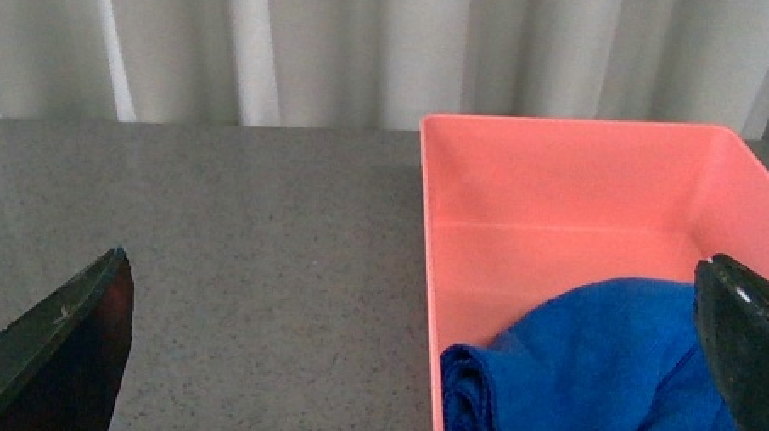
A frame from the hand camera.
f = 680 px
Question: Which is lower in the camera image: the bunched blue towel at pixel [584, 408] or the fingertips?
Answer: the bunched blue towel at pixel [584, 408]

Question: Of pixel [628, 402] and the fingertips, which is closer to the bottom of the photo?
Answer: pixel [628, 402]

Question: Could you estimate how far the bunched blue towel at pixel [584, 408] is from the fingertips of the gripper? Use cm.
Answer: 33.1 cm

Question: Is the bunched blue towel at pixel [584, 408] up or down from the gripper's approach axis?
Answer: down

